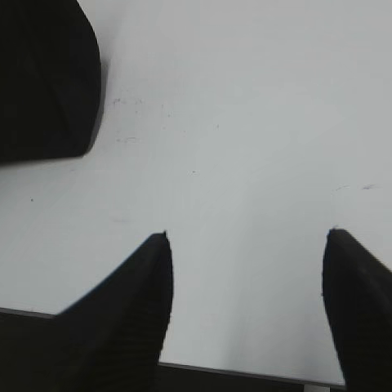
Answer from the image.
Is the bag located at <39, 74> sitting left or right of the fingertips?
Left

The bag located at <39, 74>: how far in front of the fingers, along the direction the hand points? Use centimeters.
~25.5 centimeters

